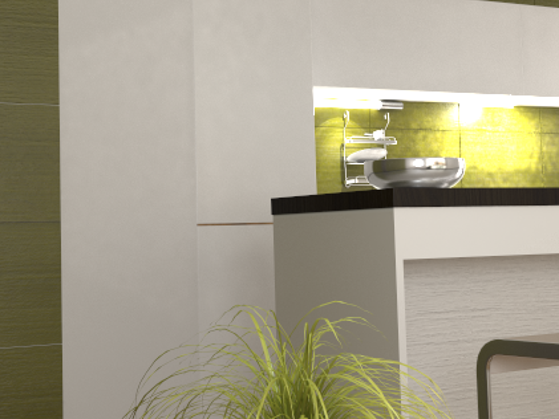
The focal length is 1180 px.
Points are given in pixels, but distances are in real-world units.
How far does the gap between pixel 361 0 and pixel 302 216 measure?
168cm

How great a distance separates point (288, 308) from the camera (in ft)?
12.1

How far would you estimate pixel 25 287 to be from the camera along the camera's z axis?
13.3 ft

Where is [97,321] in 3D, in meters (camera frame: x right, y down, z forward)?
(-0.65, 0.40, 4.20)

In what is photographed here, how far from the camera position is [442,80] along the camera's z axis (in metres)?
5.20

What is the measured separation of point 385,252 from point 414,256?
8 centimetres

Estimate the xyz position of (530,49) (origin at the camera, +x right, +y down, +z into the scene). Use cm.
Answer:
(117, -75, 548)

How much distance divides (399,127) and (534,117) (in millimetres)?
844

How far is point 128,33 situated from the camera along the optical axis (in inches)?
169

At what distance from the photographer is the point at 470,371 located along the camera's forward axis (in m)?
3.59

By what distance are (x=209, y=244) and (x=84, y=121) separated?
670mm

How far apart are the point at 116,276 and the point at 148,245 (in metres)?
0.16

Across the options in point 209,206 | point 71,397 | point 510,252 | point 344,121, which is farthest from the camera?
point 344,121

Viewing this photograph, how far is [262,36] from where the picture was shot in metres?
4.59

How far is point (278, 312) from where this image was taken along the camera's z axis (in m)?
3.76

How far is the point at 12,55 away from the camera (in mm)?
4067

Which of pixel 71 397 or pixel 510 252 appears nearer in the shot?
pixel 510 252

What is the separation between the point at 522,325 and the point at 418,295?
0.41 meters

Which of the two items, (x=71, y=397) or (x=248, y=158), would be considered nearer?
(x=71, y=397)

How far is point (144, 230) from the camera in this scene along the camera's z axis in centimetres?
430

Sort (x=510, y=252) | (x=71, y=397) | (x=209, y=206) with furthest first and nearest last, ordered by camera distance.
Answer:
(x=209, y=206) → (x=71, y=397) → (x=510, y=252)

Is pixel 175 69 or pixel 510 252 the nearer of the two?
pixel 510 252

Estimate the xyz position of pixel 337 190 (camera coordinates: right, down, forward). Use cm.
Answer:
(26, -9, 530)
